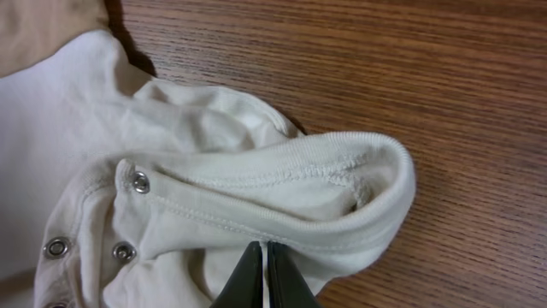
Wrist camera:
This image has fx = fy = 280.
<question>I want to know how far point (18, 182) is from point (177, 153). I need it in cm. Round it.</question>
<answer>10</answer>
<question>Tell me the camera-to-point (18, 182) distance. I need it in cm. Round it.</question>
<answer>15</answer>
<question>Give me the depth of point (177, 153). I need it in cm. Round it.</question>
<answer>12</answer>
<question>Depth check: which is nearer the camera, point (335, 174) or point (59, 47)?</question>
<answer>point (335, 174)</answer>
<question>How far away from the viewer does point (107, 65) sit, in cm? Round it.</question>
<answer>13</answer>
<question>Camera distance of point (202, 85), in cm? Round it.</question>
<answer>13</answer>
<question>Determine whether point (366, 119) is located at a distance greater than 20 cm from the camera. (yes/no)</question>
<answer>no</answer>
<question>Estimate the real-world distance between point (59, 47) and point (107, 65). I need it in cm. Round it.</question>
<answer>4</answer>
